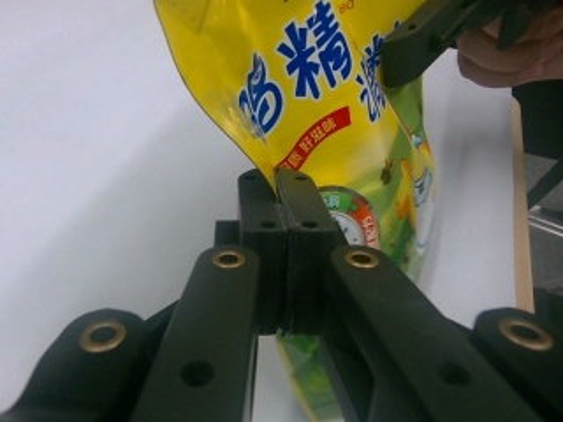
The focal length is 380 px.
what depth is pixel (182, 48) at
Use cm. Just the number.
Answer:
8.9
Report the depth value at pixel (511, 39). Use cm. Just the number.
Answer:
18.5
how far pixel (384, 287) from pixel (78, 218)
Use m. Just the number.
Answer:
0.191
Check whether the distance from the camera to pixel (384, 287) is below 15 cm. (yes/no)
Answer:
Yes.
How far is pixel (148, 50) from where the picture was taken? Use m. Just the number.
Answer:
0.344
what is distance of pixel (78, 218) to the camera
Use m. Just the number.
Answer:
0.207
